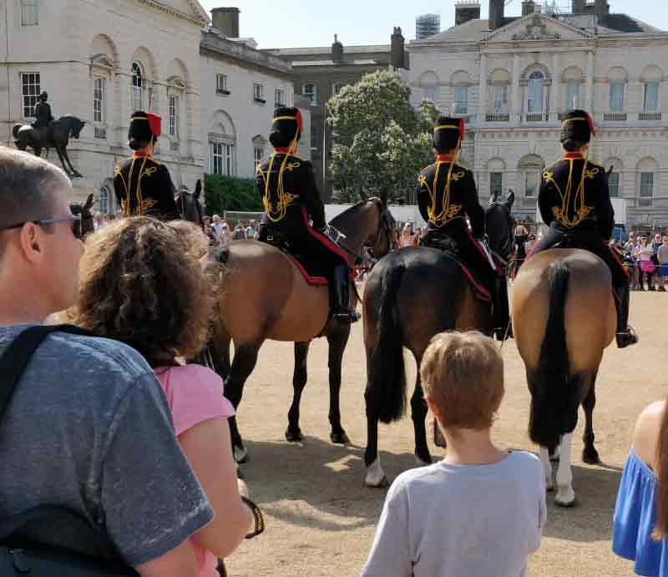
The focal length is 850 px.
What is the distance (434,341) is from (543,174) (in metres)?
4.74

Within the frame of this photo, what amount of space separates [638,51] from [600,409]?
2058 inches

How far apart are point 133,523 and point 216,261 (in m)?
5.08

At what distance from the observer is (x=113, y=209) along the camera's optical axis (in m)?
35.4

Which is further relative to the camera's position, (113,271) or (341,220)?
(341,220)

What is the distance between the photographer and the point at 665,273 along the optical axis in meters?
27.6

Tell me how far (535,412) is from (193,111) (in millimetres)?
38471

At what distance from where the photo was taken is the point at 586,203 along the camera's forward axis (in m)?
6.79

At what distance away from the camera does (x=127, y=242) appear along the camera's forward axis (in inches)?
88.1

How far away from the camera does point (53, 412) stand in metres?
1.53

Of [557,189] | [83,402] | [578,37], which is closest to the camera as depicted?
[83,402]

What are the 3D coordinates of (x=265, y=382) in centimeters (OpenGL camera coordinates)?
(-87, -119, -1079)

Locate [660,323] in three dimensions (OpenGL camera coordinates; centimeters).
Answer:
(673, -72, -1756)

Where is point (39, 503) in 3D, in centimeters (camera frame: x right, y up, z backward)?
(-53, -39, -154)

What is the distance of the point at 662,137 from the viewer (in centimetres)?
5550

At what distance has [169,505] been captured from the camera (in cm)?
158

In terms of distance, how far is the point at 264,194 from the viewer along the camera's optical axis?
7.40 metres

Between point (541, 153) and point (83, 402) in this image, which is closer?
point (83, 402)

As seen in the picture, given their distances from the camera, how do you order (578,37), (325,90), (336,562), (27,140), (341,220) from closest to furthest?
(336,562), (341,220), (27,140), (578,37), (325,90)

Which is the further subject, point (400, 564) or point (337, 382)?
point (337, 382)

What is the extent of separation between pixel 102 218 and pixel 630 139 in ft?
146

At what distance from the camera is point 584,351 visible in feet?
20.1

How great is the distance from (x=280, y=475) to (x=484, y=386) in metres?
4.44
